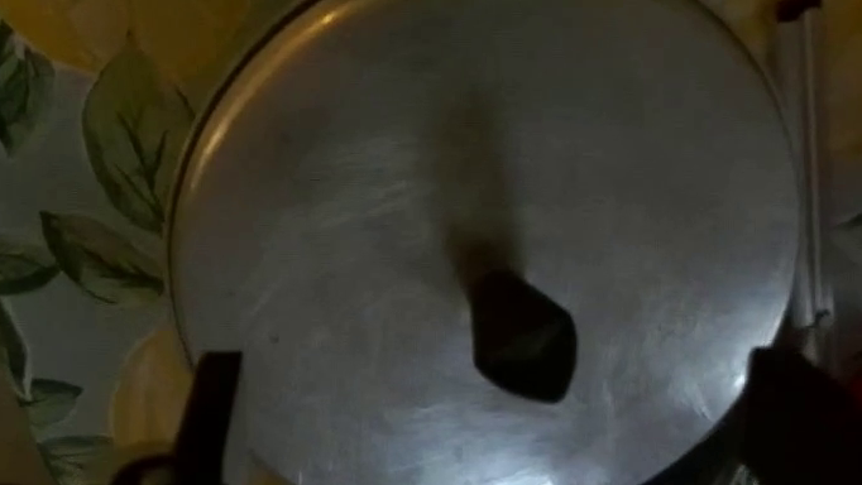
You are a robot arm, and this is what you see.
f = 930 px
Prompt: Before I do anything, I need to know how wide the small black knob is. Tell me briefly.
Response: 2.2 cm

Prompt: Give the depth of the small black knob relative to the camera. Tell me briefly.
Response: It's about 19.2 cm away.

